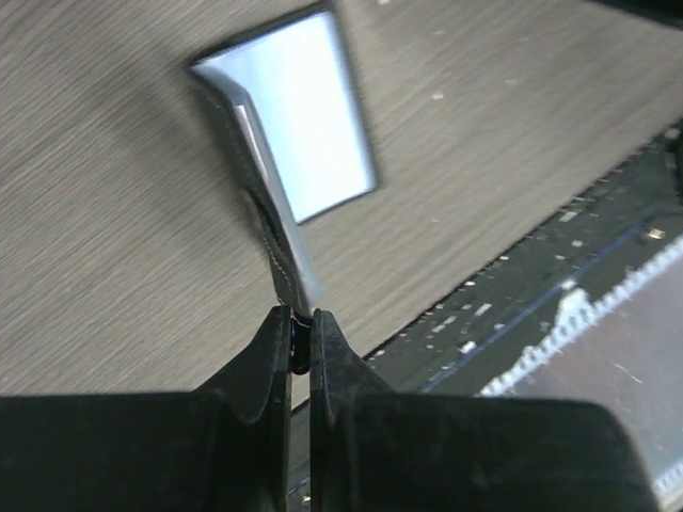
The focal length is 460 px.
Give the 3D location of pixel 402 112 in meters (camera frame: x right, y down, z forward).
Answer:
(0.034, -0.081, 0.265)

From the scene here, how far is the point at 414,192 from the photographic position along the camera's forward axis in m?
0.291

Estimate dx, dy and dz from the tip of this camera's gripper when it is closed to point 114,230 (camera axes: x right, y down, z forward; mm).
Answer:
(-103, -32, 82)

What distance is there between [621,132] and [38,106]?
0.358m

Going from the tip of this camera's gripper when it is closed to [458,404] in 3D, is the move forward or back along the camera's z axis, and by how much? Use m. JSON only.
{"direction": "back", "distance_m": 0.114}

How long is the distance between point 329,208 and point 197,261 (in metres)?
0.081

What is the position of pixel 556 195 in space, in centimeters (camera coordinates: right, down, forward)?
(15.1, -4.3, 33.8)

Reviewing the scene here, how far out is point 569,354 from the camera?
0.421 metres

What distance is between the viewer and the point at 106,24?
0.631 feet

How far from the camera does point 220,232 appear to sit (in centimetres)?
25.3

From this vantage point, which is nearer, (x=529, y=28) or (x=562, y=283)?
(x=529, y=28)

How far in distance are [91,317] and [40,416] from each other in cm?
24.4

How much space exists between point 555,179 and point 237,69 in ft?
0.759

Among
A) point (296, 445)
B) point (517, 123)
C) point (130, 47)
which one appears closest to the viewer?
point (296, 445)

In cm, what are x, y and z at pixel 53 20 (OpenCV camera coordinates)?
(-12.2, -10.0, 18.5)

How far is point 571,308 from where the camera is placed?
1.289 feet

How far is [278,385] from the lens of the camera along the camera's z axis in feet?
0.272

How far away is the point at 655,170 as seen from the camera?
0.362 metres

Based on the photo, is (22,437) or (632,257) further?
(632,257)

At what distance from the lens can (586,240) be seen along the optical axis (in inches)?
14.51

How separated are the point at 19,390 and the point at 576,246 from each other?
0.391 metres

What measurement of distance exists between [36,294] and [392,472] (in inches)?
10.07

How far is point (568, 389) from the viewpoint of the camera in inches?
17.49

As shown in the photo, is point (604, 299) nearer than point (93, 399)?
No

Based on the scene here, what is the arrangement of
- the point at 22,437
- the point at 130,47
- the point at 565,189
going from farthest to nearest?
the point at 565,189 > the point at 130,47 > the point at 22,437

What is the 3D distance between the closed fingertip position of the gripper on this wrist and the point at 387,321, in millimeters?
188

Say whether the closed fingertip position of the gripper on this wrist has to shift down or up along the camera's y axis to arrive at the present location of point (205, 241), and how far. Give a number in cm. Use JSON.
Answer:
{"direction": "up", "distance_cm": 2.7}
